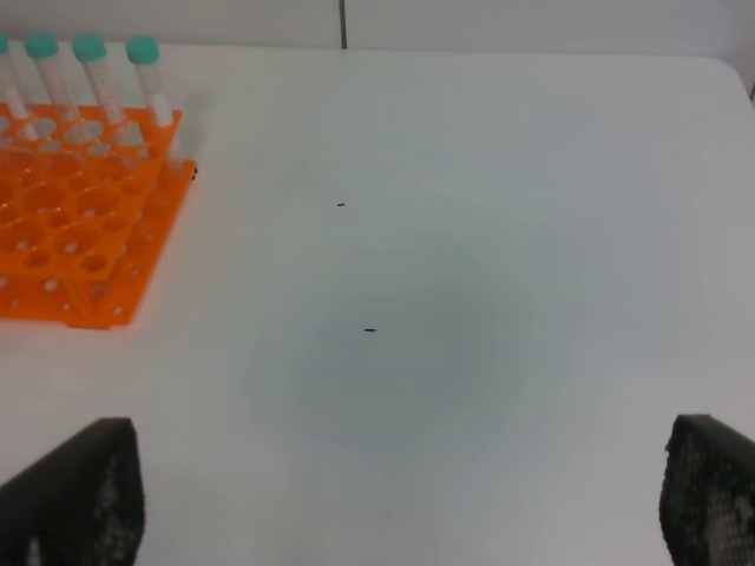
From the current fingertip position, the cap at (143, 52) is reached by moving 6.2 inches left, 1.4 inches up and 15.8 inches forward.
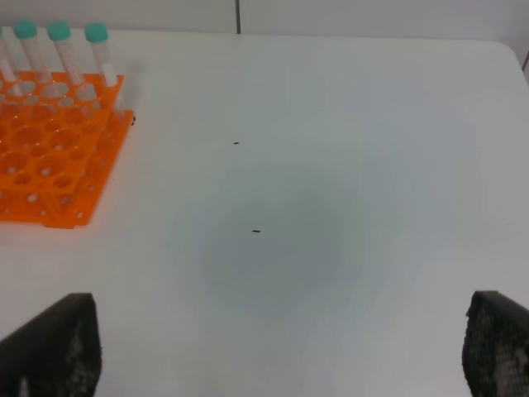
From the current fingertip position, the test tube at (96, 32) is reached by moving 6.3 inches left, 1.6 inches up and 15.8 inches forward.
